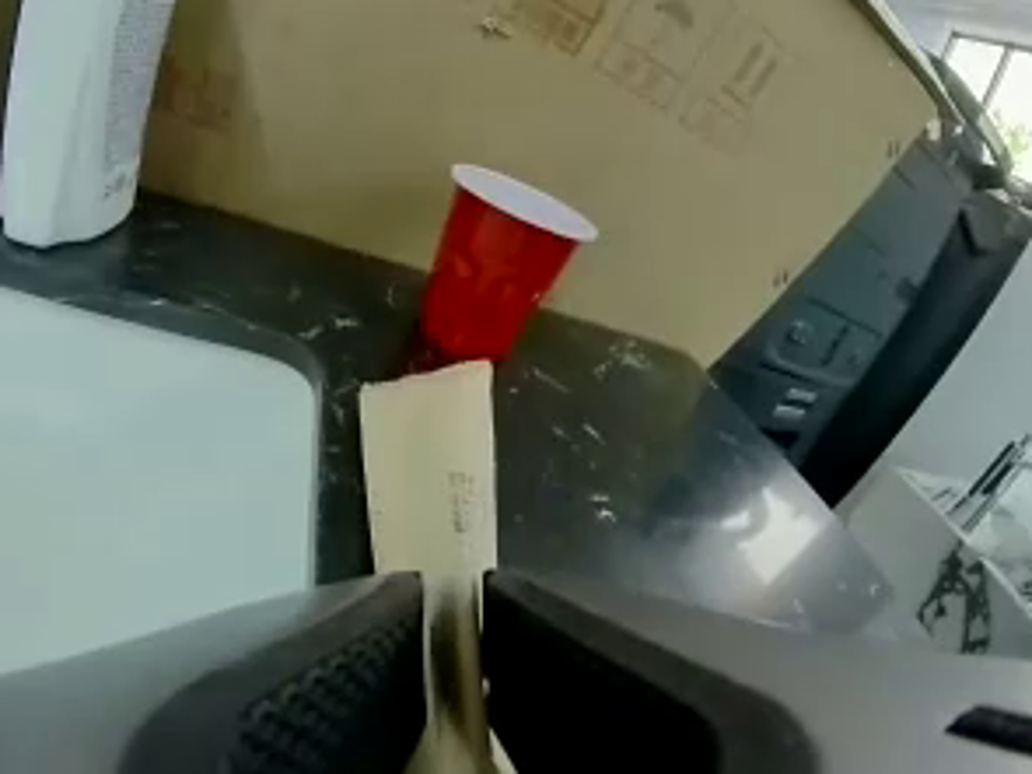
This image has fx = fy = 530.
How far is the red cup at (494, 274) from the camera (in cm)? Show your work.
Physical size: about 5.3 cm
Edge pixels: (435, 260), (551, 288)
Apparent size = sqrt((551 - 435)^2 + (288 - 260)^2) = 119 px
Distance from the camera = focal length * physical size / apparent size = 530 * 5.3 / 119 = 23.6 cm
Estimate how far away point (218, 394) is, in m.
0.175
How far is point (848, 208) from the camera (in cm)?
32.3
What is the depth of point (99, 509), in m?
0.124
